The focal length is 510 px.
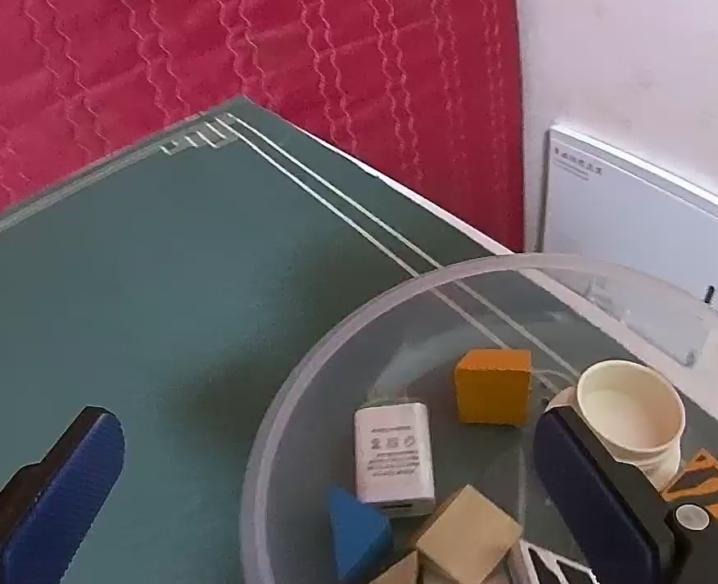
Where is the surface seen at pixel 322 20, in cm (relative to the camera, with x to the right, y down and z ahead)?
(-4.2, -32.9, 55.2)

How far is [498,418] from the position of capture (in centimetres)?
20.5

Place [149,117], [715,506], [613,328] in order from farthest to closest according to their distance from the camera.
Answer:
1. [149,117]
2. [613,328]
3. [715,506]

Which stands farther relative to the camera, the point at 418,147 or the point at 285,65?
the point at 418,147

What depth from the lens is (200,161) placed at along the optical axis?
0.43 m

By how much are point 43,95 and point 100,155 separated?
0.313 feet

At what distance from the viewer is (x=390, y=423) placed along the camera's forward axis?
194 millimetres

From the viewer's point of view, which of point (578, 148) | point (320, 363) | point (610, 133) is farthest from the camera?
point (578, 148)

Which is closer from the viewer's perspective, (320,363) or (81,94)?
(320,363)

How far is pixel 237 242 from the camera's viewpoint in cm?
33.7

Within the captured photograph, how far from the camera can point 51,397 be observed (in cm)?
25.3

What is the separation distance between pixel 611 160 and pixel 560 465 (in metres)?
0.79

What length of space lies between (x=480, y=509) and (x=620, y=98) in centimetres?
73.9

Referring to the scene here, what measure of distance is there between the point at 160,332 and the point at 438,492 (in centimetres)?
18.4

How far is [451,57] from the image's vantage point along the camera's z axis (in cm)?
68.2

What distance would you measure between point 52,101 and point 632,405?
1.811 ft

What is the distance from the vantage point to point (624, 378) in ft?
0.61

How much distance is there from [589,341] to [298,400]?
145mm

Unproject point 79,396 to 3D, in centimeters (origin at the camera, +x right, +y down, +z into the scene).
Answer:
(-15.7, 6.2, 25.2)

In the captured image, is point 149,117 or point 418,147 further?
point 418,147

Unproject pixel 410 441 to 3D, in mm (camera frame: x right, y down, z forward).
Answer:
(20, 57, 187)

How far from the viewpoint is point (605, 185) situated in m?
0.78

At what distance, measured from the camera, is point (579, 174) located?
0.82 m
